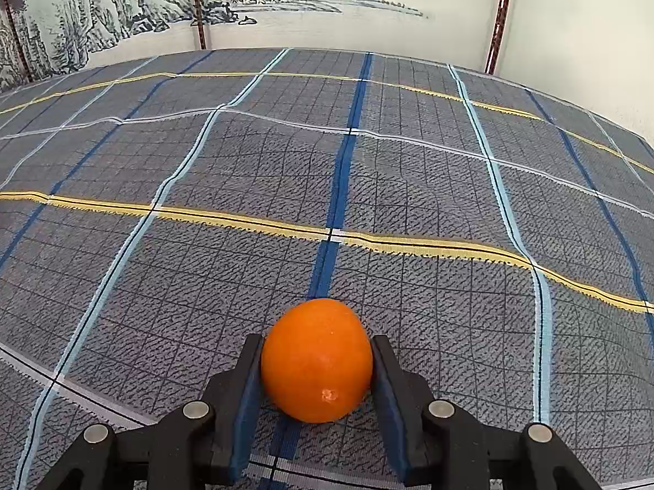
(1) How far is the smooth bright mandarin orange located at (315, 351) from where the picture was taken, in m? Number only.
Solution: 0.095
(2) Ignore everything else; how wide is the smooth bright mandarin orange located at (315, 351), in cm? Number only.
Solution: 3.4
